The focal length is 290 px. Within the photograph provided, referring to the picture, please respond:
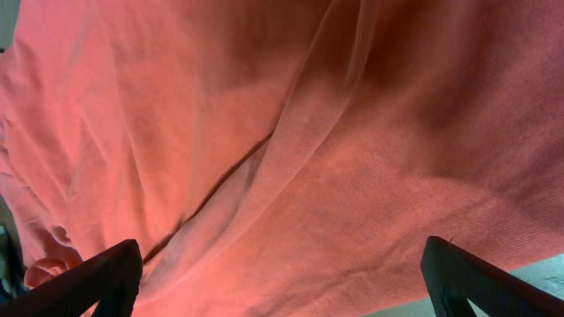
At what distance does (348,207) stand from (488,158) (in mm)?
63

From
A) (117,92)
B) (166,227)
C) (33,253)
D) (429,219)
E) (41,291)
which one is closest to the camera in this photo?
(41,291)

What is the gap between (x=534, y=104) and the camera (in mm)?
97

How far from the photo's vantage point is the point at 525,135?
0.331 feet

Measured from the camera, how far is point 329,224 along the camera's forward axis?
0.154 m

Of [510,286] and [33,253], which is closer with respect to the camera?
[510,286]

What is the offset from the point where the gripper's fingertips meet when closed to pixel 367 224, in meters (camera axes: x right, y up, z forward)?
(0.044, 0.001, 0.048)

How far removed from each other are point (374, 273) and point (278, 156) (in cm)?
8.0

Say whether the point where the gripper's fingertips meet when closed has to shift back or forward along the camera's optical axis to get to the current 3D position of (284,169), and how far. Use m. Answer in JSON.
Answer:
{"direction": "forward", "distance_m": 0.050}

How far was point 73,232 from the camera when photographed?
0.275m

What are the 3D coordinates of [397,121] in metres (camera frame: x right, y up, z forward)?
(0.050, 0.015, 0.121)

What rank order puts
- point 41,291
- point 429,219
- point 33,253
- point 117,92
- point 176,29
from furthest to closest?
point 33,253, point 117,92, point 176,29, point 429,219, point 41,291

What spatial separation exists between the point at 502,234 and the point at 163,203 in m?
0.206

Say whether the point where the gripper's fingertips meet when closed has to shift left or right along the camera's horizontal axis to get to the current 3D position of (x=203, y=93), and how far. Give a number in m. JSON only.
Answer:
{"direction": "left", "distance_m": 0.044}

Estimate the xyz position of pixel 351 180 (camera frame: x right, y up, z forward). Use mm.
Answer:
(35, -11, 139)

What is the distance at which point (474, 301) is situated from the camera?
72 mm

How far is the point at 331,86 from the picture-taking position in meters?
0.124

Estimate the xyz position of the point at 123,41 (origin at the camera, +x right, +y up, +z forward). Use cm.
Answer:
(-10.0, 7.4, 18.1)

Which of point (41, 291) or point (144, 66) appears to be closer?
point (41, 291)

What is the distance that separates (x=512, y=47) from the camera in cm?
9.5

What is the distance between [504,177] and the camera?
10.8cm

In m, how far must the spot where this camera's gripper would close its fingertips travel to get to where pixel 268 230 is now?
0.082

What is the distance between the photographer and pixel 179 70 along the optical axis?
168 millimetres

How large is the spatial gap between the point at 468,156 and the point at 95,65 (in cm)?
23.9

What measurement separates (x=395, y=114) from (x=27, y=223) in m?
0.492

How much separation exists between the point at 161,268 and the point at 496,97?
0.236 meters
